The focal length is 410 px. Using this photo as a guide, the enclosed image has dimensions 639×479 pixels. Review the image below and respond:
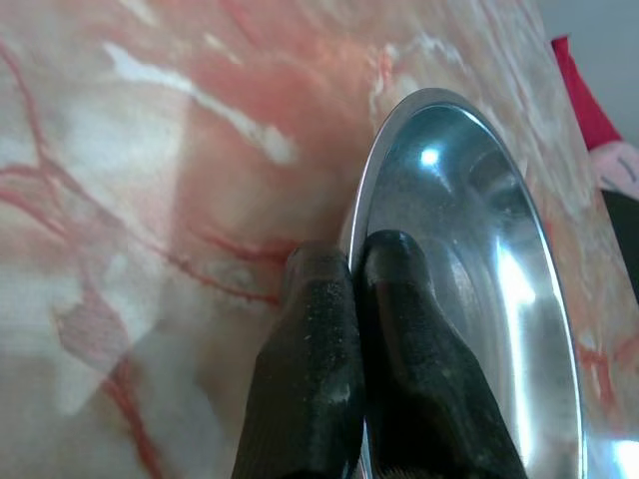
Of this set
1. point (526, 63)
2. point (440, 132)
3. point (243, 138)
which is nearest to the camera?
point (243, 138)

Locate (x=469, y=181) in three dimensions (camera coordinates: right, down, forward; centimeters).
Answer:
(7.4, -2.9, 20.5)

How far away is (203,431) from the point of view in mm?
109

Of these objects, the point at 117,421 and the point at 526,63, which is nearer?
the point at 117,421

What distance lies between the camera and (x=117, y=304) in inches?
4.19

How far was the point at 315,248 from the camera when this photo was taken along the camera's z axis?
9.2 cm

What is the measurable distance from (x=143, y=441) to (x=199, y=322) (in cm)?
3.3

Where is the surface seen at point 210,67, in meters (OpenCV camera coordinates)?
(-0.043, -0.065, 0.153)

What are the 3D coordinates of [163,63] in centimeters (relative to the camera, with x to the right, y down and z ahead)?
(-5.6, -6.1, 14.1)

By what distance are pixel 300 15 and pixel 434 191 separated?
0.361 feet

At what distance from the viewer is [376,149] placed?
0.119 m

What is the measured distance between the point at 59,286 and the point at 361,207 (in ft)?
0.254

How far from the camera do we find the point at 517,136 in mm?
352

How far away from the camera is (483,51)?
36.9 cm

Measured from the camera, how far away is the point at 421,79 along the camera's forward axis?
0.863 ft

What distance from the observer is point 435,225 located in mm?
192

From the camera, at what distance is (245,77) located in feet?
0.535

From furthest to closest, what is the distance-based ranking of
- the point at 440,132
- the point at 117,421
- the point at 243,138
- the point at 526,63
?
the point at 526,63
the point at 440,132
the point at 243,138
the point at 117,421

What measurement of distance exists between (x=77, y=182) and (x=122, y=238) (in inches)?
0.75

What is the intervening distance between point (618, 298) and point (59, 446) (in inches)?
18.03

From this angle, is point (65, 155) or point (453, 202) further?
point (453, 202)

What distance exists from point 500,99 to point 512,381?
248 millimetres

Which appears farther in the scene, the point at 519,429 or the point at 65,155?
the point at 519,429
